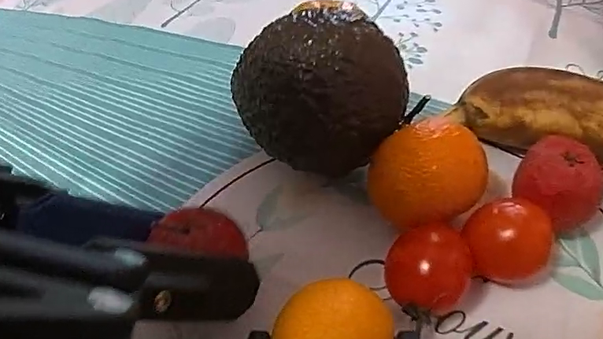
Question: What's smaller in real life, the orange at (429, 173) or the dark avocado?
Answer: The orange.

Question: For a robot that picked up the yellow fruit at (332, 333), which way would it carry it to reach the orange at (429, 173), left or right in the frame?
Answer: Right.

Question: Horizontally, relative to the orange at (429, 173), is the dark avocado left or right in the picture?
Answer: Left.

Question: To get the yellow fruit at (332, 333) onto the orange at (429, 173), is the required image direction down or up?
Answer: Up.

Question: To put the yellow fruit at (332, 333) at the dark avocado, which way in the frame must it move? Answer with up or down.
Answer: Up.

